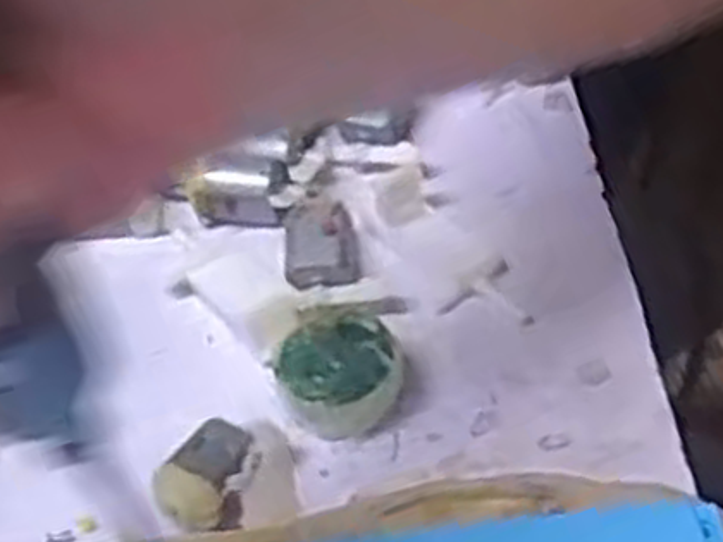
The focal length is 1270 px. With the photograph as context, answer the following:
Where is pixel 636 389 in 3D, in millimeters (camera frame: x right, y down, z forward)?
(73, 32, 335)

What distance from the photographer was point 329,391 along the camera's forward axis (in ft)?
1.050

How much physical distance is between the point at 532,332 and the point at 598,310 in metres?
0.020

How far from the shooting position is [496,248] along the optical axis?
370 mm

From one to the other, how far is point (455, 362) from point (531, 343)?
22mm

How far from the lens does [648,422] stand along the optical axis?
1.074ft

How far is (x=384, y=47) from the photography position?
0.217 m

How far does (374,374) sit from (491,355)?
0.039 m

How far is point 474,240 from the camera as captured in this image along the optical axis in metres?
0.370

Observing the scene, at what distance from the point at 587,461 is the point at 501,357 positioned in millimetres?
39

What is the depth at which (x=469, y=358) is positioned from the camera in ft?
1.129

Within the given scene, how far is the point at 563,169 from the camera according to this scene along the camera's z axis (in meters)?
0.388

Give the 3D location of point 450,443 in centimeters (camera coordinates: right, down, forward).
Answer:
(2.3, 4.5, 32.6)

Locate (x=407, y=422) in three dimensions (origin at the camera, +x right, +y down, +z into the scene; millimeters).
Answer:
(12, 40, 330)

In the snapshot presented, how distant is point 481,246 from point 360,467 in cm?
8.1

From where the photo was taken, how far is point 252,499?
0.291 meters

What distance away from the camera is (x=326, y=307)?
0.351 meters
